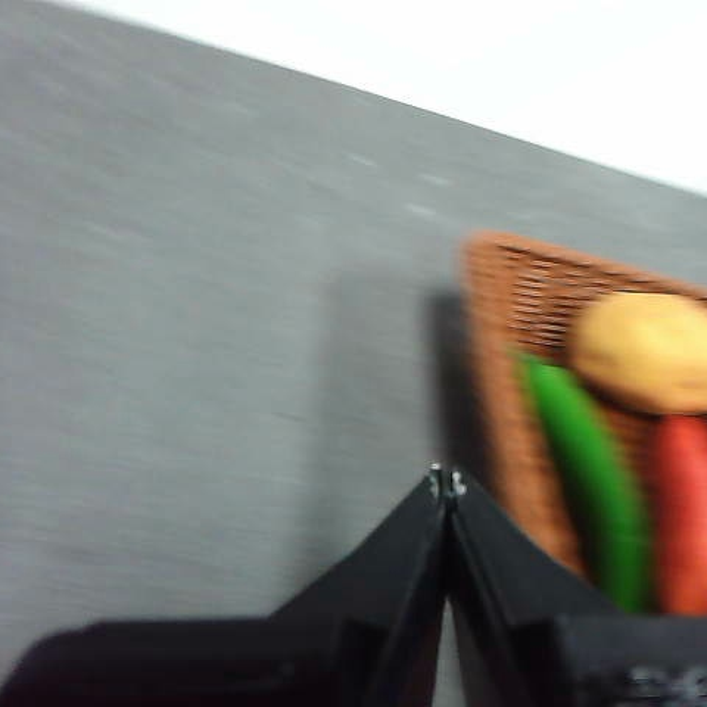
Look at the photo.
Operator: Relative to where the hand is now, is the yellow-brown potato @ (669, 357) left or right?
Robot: right
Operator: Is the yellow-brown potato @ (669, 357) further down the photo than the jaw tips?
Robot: no
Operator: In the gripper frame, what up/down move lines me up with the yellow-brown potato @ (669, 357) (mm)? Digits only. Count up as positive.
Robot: -48
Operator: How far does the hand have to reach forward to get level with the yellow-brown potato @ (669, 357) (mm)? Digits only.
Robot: 200
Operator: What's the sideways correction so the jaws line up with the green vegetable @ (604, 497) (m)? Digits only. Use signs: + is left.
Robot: -0.064
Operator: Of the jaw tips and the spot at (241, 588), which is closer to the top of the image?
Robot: the jaw tips
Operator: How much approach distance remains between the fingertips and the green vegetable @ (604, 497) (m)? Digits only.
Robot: 0.120
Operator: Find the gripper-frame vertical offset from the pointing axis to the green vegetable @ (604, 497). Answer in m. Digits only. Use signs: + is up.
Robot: -0.078
